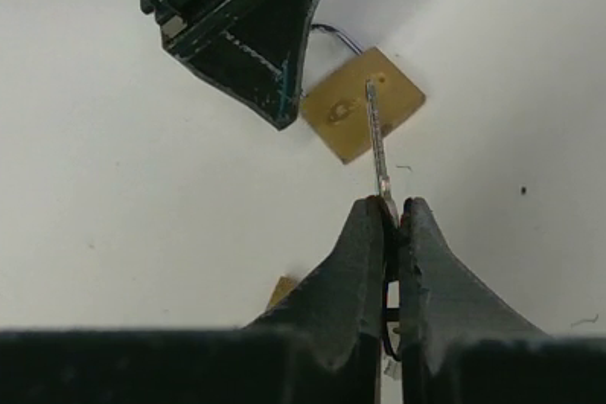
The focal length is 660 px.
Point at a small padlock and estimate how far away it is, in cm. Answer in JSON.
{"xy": [334, 107], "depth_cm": 40.9}
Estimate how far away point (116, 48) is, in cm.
45.3
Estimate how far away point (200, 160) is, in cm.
41.2
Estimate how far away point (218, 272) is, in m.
0.380
